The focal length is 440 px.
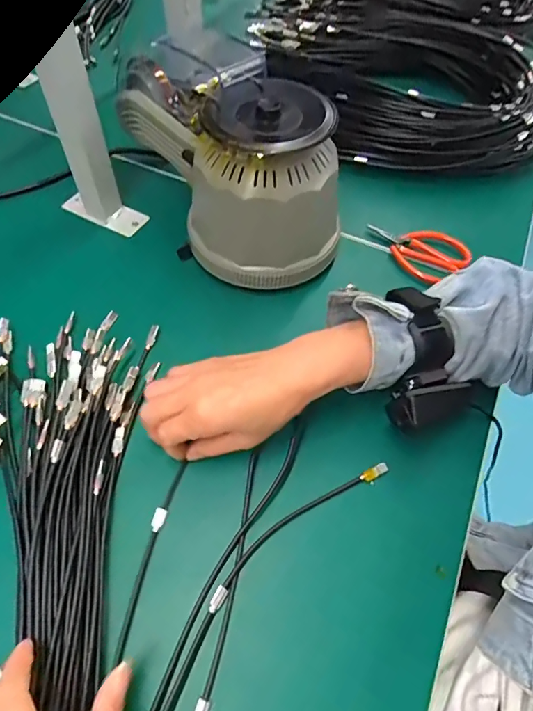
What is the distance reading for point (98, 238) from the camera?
50.0cm

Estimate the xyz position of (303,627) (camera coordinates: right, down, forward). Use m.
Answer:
(0.027, 0.197, 0.320)

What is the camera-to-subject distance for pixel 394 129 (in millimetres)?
556

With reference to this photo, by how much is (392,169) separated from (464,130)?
0.091 meters

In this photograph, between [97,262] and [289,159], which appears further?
[97,262]

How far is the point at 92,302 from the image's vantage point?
47.3cm

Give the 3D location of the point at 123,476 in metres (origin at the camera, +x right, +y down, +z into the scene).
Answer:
(-0.113, 0.096, 0.350)

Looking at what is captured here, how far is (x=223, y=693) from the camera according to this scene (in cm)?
29.4

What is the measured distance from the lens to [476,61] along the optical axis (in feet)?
2.169

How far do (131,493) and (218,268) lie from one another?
8.99 inches

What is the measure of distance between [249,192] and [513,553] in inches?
16.78

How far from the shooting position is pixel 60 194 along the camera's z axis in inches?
20.58

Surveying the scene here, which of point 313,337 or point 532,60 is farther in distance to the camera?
point 532,60

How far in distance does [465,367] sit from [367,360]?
0.281ft

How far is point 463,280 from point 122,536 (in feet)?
1.073

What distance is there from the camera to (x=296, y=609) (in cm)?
32.6

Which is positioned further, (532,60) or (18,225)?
(532,60)

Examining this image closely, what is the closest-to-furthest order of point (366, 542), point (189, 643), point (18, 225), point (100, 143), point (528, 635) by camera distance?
point (528, 635), point (189, 643), point (366, 542), point (100, 143), point (18, 225)

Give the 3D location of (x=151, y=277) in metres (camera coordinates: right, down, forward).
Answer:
(-0.125, -0.085, 0.478)

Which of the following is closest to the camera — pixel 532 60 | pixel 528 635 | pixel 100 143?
pixel 528 635

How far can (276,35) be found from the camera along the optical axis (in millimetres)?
696

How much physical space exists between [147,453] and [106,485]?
40 millimetres

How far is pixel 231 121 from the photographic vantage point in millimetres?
380
